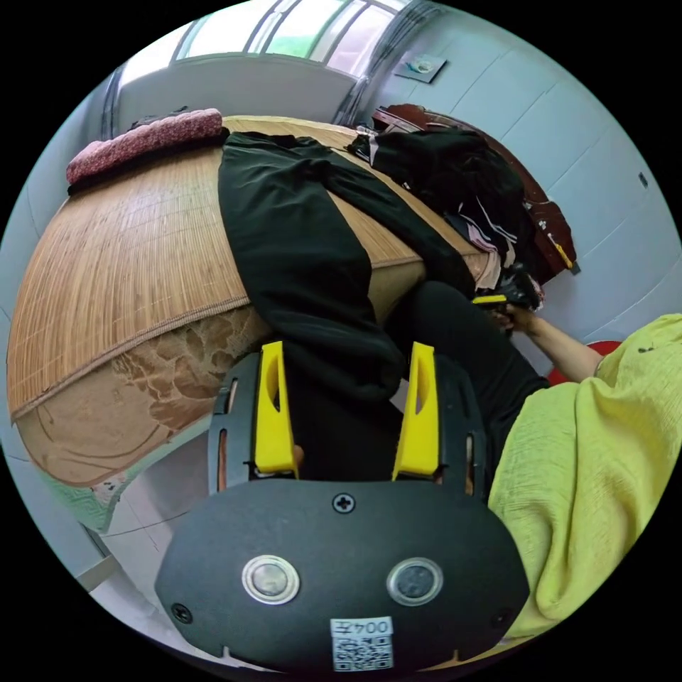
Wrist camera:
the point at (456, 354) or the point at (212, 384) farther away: the point at (456, 354)
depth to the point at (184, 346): 191 mm
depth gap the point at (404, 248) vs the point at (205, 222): 150 mm
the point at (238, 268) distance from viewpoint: 236 mm
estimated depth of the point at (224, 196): 278 mm
